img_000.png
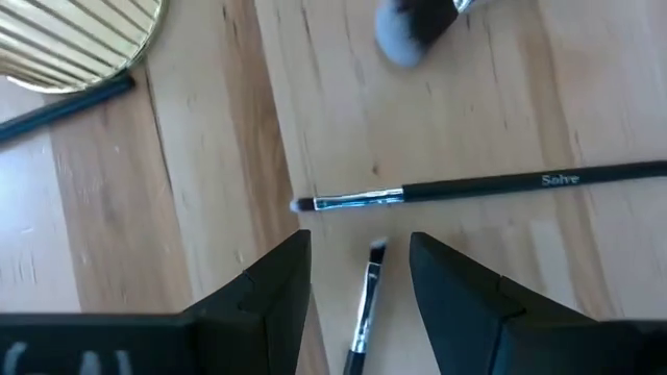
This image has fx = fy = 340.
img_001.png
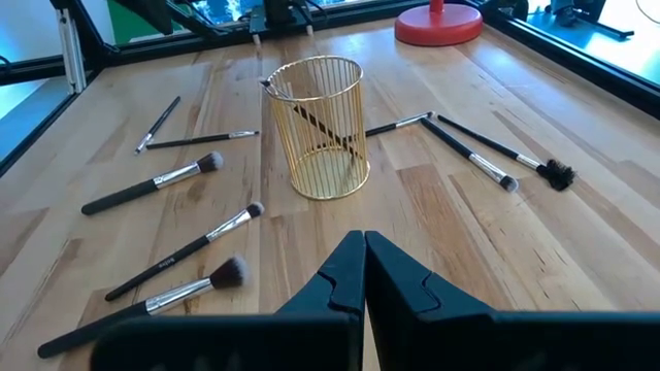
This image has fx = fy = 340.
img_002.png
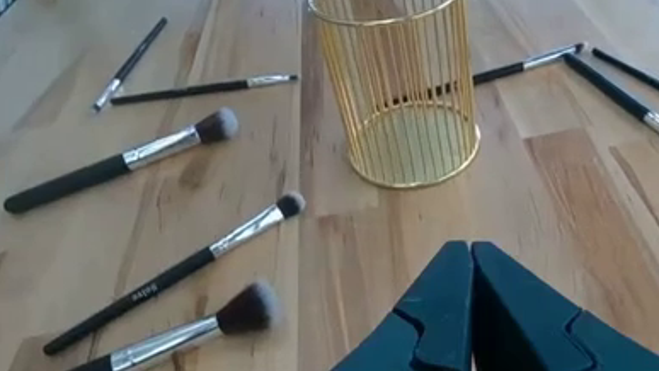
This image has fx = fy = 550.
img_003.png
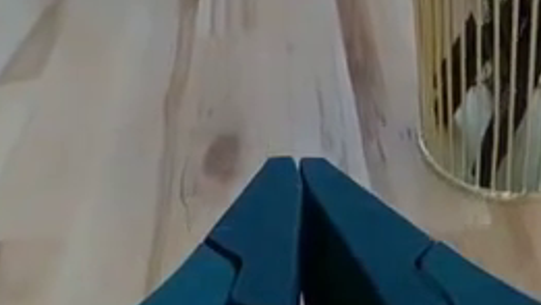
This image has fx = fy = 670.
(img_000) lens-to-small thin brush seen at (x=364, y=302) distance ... 4.5 inches
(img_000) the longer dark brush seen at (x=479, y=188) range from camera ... 4.4 inches
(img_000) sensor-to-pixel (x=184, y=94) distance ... 4.7 inches
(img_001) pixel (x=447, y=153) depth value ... 13.5 inches
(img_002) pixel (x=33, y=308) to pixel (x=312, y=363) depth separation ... 2.5 inches
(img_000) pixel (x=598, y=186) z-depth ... 4.3 inches
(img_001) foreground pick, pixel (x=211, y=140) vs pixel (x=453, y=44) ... Pixel (x=211, y=140)
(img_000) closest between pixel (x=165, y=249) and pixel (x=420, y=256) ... Pixel (x=420, y=256)
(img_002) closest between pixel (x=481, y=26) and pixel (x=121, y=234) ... Pixel (x=121, y=234)
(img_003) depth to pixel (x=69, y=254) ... 11.7 inches
